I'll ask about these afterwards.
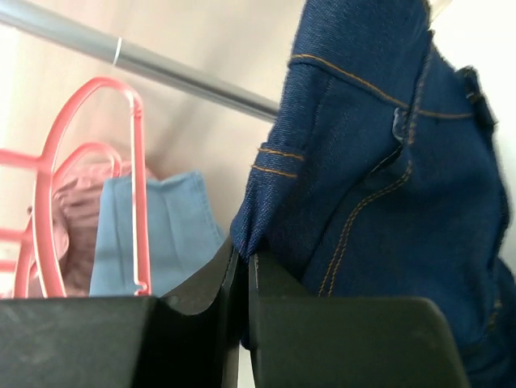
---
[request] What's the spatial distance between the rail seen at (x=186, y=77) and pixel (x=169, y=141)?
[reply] 378 mm
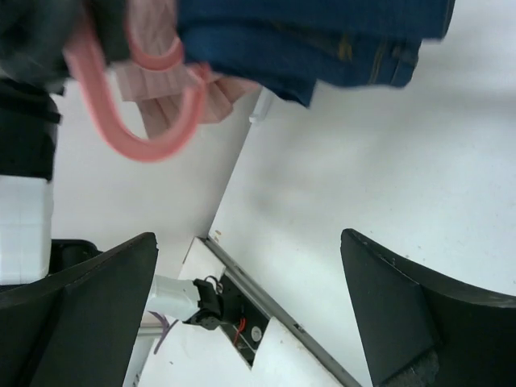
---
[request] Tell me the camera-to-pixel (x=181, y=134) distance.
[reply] 218 mm
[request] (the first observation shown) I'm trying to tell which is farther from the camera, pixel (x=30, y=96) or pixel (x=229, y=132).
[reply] pixel (x=229, y=132)
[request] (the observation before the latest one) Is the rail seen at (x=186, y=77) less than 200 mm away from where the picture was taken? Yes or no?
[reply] no
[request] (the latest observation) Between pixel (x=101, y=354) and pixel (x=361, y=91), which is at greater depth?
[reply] pixel (x=361, y=91)
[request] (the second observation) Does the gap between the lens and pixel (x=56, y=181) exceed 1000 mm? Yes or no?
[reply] no
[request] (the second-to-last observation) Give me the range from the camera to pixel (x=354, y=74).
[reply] 137 mm
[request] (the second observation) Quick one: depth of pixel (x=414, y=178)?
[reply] 486 mm
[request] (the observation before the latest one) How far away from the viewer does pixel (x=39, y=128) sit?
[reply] 543 mm
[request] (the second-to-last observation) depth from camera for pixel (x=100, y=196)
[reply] 559 mm
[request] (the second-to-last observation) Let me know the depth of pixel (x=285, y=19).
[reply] 502 mm
